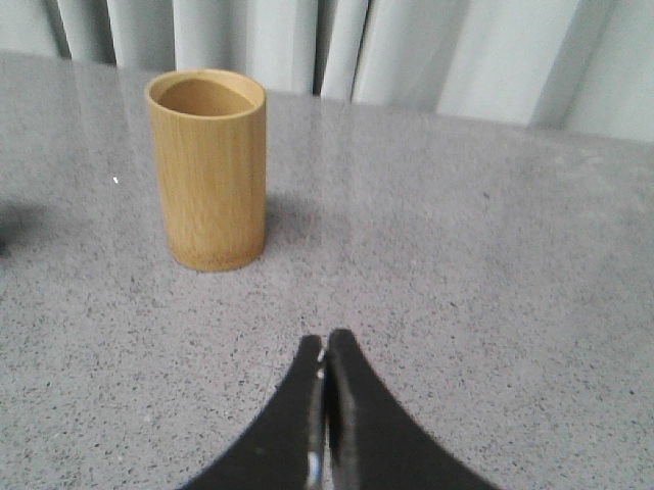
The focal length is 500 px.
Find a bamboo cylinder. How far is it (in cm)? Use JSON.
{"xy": [198, 191], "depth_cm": 33.7}
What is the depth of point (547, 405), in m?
0.319
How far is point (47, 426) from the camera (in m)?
0.278
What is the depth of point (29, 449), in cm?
26.6
